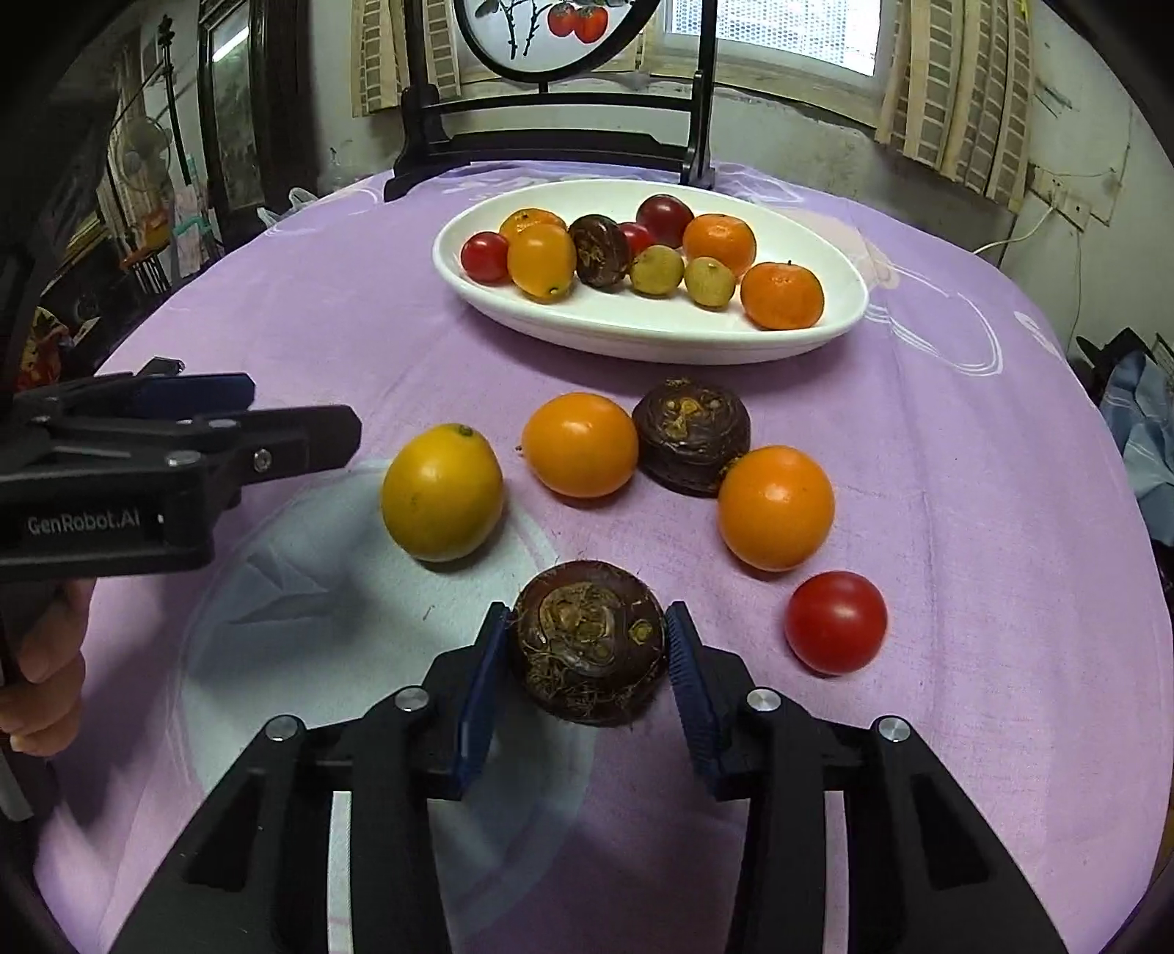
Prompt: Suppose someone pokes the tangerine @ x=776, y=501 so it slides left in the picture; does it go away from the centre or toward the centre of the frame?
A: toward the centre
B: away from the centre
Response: A

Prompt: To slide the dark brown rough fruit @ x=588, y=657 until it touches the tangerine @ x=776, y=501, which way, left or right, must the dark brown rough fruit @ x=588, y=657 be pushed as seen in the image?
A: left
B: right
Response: B

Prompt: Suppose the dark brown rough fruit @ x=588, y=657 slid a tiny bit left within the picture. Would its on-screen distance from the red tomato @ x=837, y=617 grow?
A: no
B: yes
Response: B

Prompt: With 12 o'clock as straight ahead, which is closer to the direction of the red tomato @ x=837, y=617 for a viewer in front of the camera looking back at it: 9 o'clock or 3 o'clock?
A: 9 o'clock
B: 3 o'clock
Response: A

